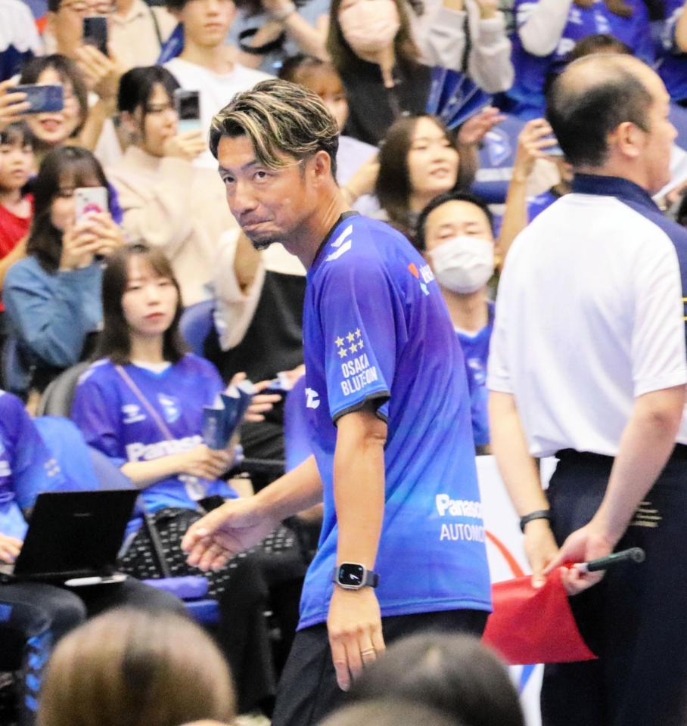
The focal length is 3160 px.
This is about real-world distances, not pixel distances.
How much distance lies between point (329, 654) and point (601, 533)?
1112 millimetres

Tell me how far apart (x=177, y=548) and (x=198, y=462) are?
0.38 metres

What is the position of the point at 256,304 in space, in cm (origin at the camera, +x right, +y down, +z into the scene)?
(-37, -25, 1359)

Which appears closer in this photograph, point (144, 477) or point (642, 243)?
point (642, 243)

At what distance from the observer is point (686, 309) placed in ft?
24.9

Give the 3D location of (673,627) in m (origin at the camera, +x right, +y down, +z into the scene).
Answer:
(0.79, 0.63, 7.57)

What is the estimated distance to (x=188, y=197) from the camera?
1477cm

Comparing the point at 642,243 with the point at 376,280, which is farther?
the point at 642,243

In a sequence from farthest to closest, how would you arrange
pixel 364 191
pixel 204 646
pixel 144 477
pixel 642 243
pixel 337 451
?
1. pixel 364 191
2. pixel 144 477
3. pixel 642 243
4. pixel 337 451
5. pixel 204 646

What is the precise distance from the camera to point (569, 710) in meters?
8.05

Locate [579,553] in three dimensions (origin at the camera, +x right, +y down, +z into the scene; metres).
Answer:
(0.57, 0.46, 7.64)

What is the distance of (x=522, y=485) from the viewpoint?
820cm

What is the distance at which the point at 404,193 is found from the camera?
14055 millimetres

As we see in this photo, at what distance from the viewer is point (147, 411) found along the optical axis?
40.8 ft

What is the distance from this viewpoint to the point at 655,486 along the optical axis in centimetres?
765

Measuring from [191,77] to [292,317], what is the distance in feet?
8.62

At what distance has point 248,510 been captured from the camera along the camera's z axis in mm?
7367

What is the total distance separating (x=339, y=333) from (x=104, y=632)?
216 cm

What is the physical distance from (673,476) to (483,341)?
17.3ft

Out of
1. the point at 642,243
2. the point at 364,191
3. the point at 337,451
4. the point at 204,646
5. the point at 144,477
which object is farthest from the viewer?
the point at 364,191

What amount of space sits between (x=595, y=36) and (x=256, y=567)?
19.3ft

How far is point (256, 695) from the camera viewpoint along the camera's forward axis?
1170cm

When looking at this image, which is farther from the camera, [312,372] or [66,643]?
[312,372]
